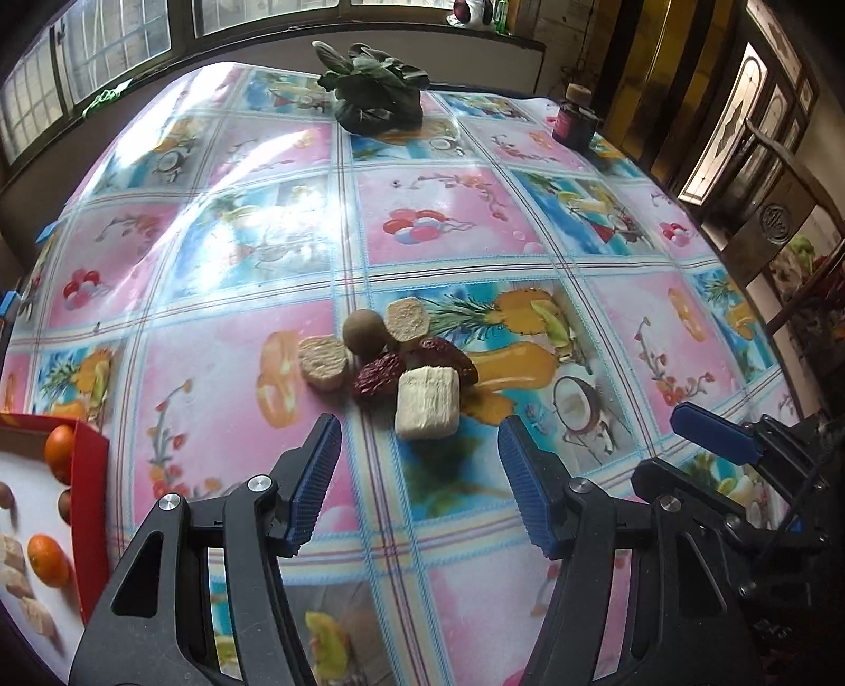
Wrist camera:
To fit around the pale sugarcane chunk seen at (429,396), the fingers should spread 2.5 centimeters.
